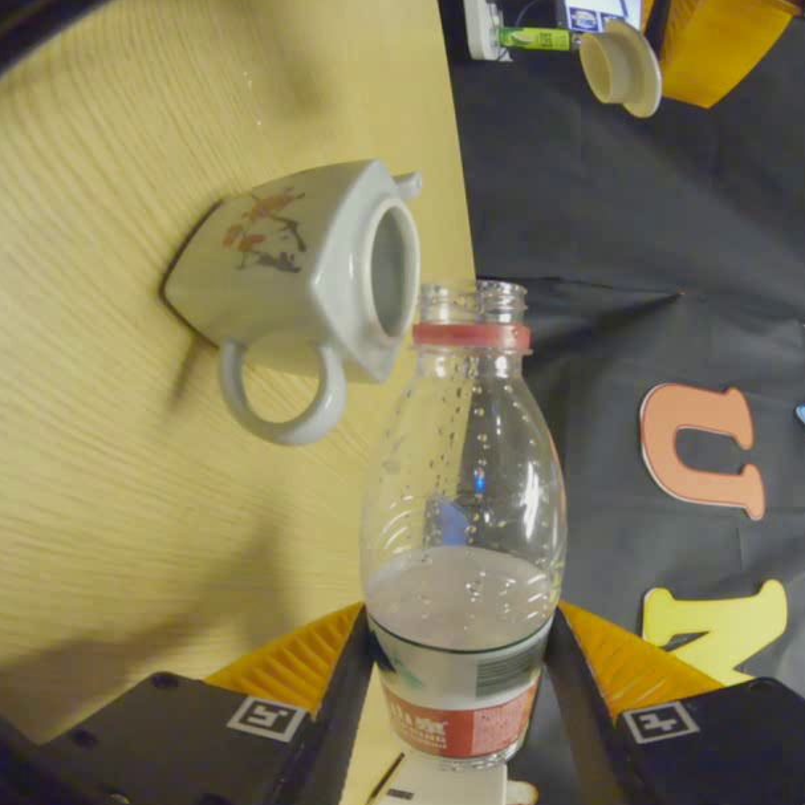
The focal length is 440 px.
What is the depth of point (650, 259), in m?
0.78
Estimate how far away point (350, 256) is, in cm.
13.6
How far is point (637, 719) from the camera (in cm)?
6.6
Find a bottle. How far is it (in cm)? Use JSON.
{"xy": [460, 535], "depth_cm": 9.9}
